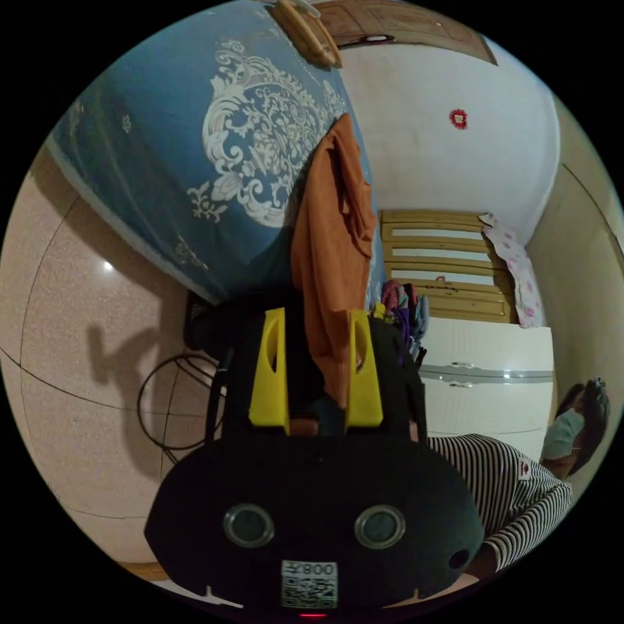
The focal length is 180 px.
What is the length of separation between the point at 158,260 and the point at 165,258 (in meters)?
0.050

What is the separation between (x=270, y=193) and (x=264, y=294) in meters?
0.231

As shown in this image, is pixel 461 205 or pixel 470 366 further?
pixel 461 205

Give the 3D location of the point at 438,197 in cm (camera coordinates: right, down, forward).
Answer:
(214.0, -208.6, 230.1)

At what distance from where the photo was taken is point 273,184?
0.242 m

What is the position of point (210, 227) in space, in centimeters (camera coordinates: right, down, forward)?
(-16.2, -14.1, 23.6)

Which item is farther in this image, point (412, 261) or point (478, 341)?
point (412, 261)

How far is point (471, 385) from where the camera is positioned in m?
1.489

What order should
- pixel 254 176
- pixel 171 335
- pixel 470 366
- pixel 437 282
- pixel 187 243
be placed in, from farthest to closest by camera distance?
pixel 437 282 > pixel 470 366 > pixel 171 335 > pixel 187 243 > pixel 254 176

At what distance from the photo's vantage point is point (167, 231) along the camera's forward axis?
256mm

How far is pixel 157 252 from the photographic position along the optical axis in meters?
0.339

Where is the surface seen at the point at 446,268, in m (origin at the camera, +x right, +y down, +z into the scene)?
(1.909, -0.724, 2.186)

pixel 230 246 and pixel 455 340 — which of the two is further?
pixel 455 340

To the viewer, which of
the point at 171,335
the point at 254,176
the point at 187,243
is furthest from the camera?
the point at 171,335

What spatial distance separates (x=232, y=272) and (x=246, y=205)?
16.2cm

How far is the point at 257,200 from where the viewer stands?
0.223m

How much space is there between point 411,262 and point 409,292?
1.031 meters

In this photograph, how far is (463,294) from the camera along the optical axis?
1953 millimetres

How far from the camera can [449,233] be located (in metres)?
2.333

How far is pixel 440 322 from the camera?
6.219 ft

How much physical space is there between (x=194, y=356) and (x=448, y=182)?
382.4 centimetres

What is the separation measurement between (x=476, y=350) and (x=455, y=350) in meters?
0.277

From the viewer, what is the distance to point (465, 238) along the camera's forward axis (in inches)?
86.09
